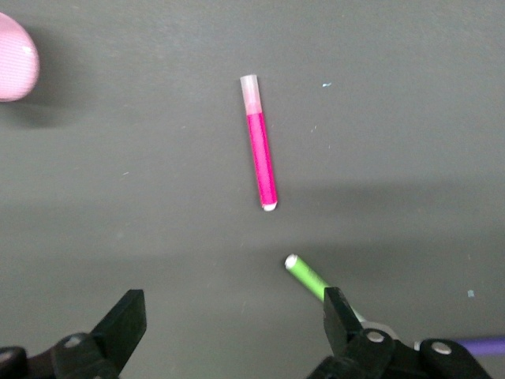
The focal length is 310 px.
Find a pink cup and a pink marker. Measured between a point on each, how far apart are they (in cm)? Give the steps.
Pink cup: at (18, 50), depth ≈ 27.1 cm
Pink marker: at (249, 82), depth ≈ 28.9 cm
Gap in the image plane ≈ 20.7 cm
Depth gap = 28.9 - 27.1 = 1.8 cm
Straight-line distance = √(gap in the image plane² + depth gap²) = √(20.7² + 1.8²) = 20.8 cm
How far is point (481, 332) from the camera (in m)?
0.359
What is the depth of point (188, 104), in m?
0.301
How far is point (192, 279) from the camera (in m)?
0.350
